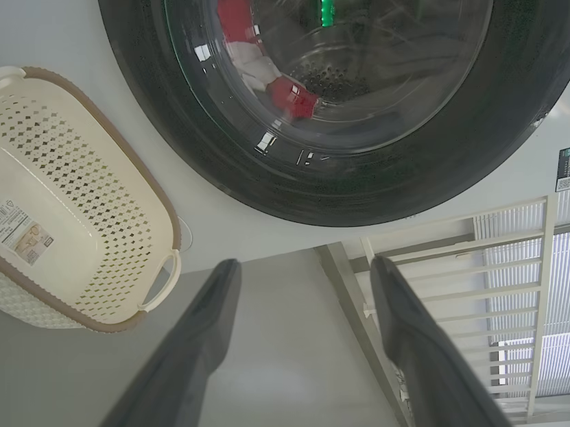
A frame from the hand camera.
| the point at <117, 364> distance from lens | 538 millimetres. |
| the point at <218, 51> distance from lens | 414 millimetres. |
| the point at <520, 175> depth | 426 millimetres. |
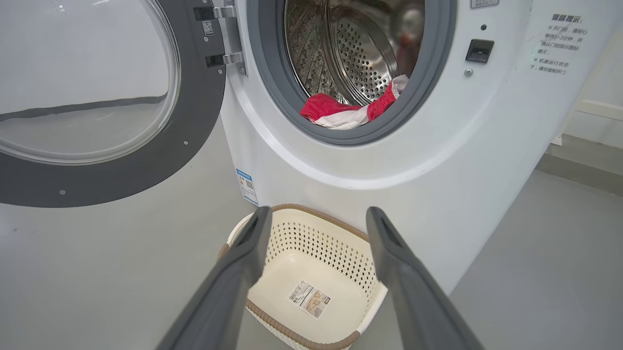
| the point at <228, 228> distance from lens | 699 millimetres. |
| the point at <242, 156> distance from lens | 622 millimetres. |
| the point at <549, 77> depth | 208 millimetres. |
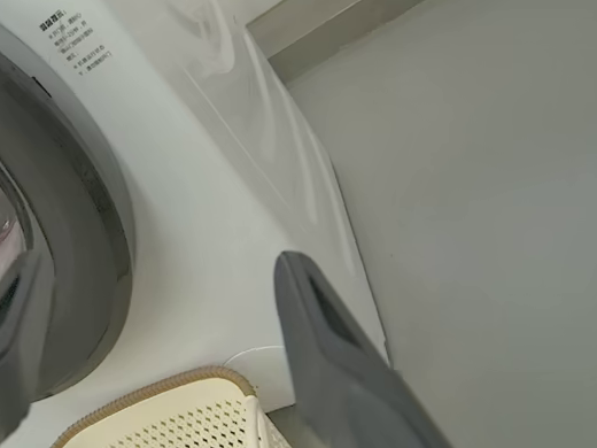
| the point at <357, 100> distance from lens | 1087 millimetres. |
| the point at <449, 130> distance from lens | 906 millimetres. |
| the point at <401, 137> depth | 952 millimetres. |
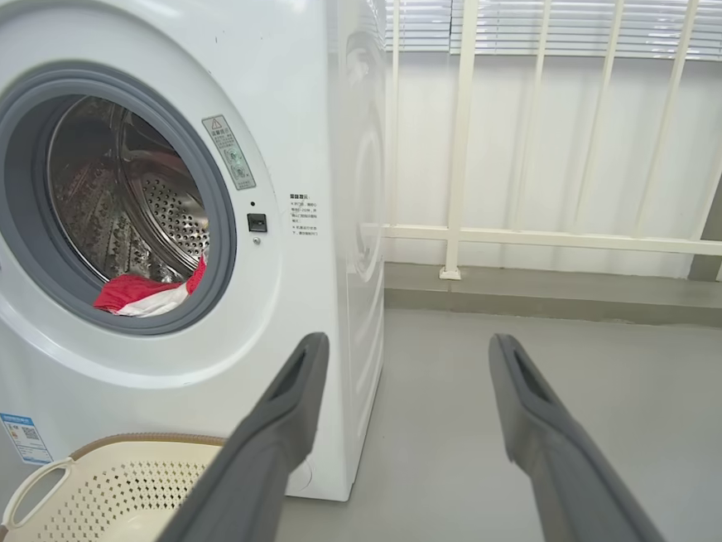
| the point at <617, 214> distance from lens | 1323 millimetres. |
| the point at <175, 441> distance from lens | 616 millimetres. |
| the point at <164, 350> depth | 595 millimetres. |
